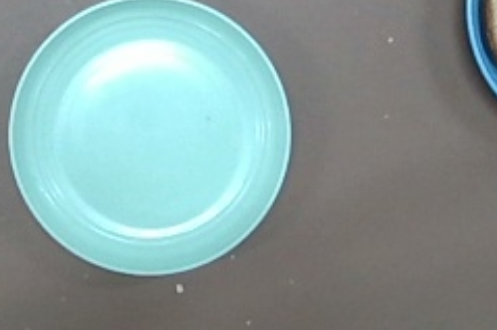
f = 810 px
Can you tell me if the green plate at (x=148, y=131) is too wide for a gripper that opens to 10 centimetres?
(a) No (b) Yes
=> (b) Yes
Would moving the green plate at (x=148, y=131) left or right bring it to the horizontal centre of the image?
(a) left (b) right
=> (b) right
